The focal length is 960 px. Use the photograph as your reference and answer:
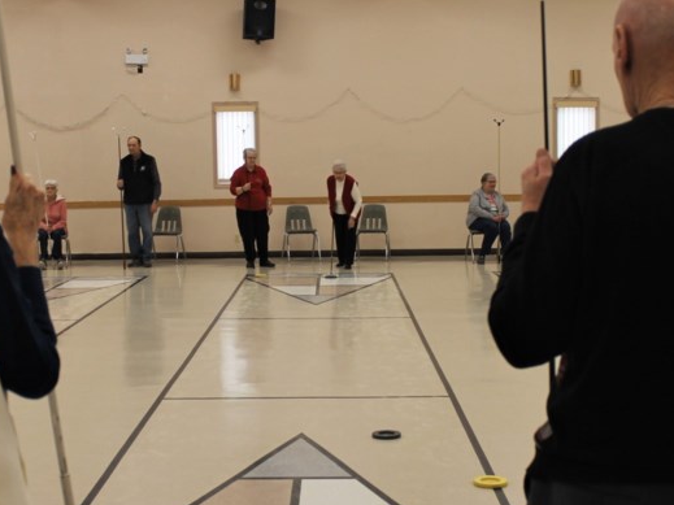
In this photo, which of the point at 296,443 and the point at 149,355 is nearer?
the point at 296,443

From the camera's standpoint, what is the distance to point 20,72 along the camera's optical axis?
12.7 m

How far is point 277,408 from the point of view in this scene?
4.72 metres

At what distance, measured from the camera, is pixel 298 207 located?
41.5ft

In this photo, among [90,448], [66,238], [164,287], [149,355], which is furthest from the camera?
[66,238]

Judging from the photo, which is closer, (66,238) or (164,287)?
(164,287)

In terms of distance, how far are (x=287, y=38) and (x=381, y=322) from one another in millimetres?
6440

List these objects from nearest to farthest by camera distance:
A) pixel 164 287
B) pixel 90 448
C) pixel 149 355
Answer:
1. pixel 90 448
2. pixel 149 355
3. pixel 164 287

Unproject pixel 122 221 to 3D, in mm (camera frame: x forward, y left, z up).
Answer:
(11122, 2501, 362)

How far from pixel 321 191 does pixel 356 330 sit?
606cm

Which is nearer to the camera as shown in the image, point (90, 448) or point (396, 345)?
point (90, 448)

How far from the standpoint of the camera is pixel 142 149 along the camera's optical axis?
12.5 metres

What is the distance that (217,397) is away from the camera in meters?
4.93

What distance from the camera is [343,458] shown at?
3.91m

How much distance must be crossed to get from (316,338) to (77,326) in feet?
6.30

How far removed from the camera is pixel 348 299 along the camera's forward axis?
28.5ft

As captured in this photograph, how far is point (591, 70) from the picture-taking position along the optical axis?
12753 millimetres

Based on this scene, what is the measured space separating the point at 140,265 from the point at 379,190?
10.8 feet

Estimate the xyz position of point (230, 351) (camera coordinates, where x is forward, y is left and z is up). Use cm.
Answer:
(616, 69, -64)

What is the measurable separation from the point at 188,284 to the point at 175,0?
4650 millimetres

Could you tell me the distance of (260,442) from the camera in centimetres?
415

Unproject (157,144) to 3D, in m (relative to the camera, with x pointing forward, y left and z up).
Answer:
(12.74, 2.39, 1.43)

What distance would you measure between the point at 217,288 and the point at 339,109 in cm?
407
